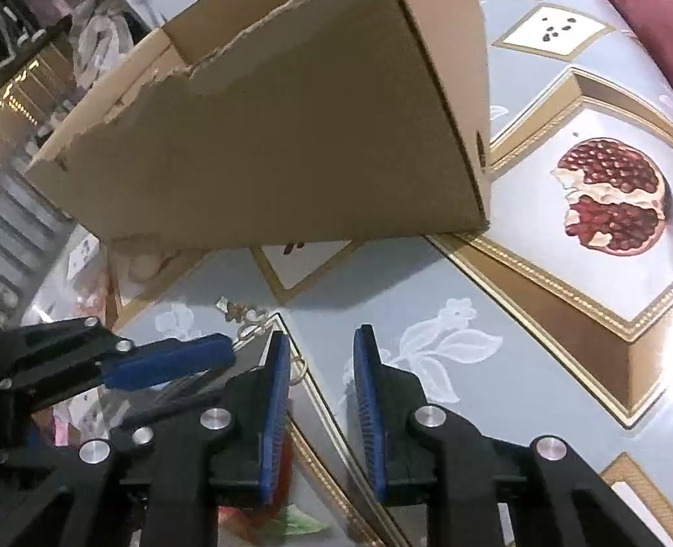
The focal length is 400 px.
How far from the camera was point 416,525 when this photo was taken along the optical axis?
11.0 cm

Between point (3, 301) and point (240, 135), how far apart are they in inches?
102.92

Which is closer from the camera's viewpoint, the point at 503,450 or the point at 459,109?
the point at 503,450

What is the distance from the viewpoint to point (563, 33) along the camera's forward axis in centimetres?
19.2

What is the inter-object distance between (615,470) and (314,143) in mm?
149

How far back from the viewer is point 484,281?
147 mm

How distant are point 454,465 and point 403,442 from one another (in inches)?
0.51

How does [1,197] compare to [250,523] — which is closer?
[250,523]

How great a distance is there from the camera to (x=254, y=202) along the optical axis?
0.18 m

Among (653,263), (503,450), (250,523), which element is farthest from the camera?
(250,523)

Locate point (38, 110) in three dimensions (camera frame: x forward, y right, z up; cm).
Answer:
(197.1, -199.0, 105.7)

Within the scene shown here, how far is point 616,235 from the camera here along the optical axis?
0.12m

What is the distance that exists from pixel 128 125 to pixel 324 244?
11.1cm

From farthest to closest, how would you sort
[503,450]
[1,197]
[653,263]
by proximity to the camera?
[1,197]
[653,263]
[503,450]

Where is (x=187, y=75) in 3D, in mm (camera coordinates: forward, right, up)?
(121, -52, 69)

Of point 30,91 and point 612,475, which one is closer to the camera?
point 612,475

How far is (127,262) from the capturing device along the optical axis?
0.30 m

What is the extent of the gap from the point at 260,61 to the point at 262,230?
4.16 inches

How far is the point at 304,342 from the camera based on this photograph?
17.3 centimetres

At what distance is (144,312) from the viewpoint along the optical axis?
247mm

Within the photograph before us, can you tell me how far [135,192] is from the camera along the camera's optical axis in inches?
8.02

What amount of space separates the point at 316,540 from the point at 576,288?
128mm

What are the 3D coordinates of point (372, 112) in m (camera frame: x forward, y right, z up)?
(0.120, 0.012, 0.051)
